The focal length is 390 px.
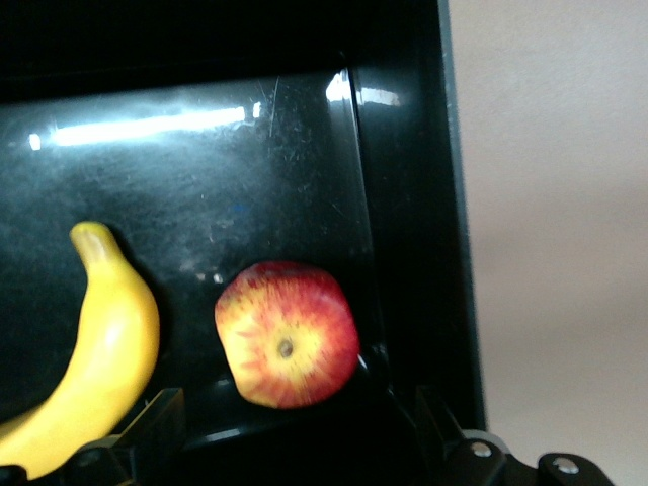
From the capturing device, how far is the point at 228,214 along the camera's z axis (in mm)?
224

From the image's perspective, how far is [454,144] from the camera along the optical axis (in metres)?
0.137

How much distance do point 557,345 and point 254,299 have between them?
23.1 cm

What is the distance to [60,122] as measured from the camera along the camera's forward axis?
201mm

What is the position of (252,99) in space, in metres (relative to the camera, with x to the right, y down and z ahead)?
(-0.041, -0.082, 0.218)

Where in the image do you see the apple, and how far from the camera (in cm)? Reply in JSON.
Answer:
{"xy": [287, 348], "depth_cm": 17.6}

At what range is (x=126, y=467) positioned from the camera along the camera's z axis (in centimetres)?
10.9

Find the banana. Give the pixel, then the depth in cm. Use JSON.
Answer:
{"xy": [107, 348], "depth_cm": 18.6}

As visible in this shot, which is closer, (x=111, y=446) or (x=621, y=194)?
(x=111, y=446)

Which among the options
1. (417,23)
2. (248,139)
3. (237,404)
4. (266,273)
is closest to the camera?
(417,23)

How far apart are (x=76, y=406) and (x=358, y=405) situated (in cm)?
15.9

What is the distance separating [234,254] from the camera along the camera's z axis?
22.8 cm

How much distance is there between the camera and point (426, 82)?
0.478 feet

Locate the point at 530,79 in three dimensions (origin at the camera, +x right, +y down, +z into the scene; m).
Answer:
(0.128, -0.106, 0.246)

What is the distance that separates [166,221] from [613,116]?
29.4 centimetres

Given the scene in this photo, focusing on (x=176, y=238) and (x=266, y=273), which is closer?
(x=266, y=273)

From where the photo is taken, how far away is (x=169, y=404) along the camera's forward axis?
5.39 inches

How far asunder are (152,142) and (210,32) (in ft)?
0.216

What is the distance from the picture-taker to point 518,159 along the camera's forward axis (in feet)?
0.829

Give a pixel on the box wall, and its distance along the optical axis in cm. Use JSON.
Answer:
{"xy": [406, 213], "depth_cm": 18.5}
